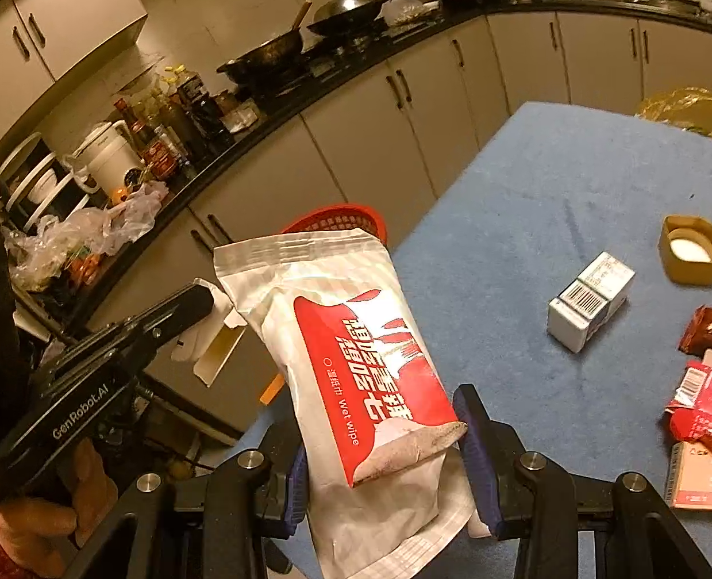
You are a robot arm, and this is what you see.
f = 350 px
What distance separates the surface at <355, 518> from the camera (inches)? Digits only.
3
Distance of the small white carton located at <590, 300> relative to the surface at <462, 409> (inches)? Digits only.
7
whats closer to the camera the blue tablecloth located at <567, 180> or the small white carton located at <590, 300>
small white carton
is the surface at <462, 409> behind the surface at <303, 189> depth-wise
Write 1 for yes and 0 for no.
0
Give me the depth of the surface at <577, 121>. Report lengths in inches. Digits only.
16
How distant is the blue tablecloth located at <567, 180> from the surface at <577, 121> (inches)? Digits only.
7
